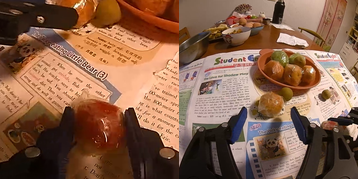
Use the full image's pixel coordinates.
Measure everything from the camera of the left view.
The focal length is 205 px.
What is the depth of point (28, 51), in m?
0.19
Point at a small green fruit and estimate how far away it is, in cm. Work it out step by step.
Pixel: (107, 11)
Edge pixels: (96, 9), (120, 19)
Apparent size = sqrt((120 - 96)^2 + (19 - 9)^2) = 26 px
Real size ≈ 2.5 cm
Depth = focal length * real size / apparent size = 205 * 2.5 / 26 = 19.7 cm
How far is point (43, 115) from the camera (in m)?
0.14
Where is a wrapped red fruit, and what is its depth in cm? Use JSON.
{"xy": [99, 125], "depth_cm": 10.7}
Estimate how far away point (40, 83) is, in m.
0.16
